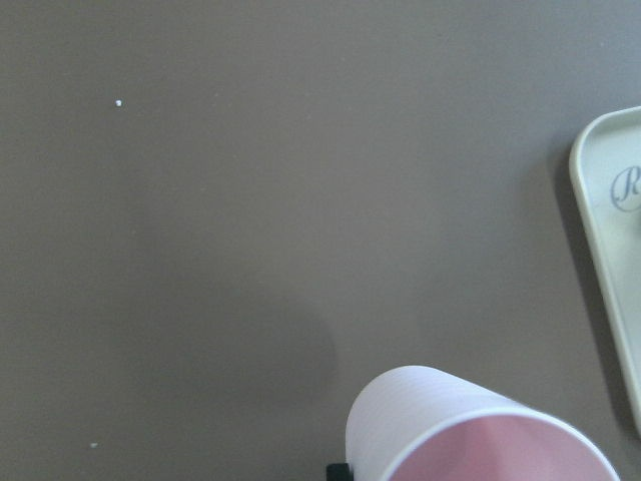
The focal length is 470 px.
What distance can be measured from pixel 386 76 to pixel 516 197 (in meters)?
0.11

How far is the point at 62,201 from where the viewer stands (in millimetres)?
258

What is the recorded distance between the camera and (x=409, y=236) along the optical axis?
28.4 cm

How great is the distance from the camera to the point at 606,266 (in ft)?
0.97

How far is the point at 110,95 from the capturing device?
267 millimetres

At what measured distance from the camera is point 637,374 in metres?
0.29

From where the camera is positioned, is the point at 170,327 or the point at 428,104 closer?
the point at 170,327

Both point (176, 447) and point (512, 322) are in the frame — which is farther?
point (512, 322)

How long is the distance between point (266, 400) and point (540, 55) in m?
0.28

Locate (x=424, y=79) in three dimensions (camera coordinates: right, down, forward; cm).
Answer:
(6.5, -10.3, 29.5)

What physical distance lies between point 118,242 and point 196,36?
13.0 cm

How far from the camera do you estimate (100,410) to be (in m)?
0.25

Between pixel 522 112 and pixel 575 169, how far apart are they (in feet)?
0.16

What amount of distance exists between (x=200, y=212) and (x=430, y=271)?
0.14m

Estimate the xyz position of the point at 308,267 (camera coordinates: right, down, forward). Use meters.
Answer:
(-0.007, 0.014, 0.274)

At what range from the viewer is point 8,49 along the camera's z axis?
26.2 cm

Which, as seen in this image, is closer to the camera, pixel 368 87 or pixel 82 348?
pixel 82 348

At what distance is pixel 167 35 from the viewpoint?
27.5 cm

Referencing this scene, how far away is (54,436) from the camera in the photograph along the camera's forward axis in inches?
9.71

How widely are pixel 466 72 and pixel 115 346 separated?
0.27 metres

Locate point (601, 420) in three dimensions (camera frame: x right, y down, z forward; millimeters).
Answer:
(175, 111, 289)
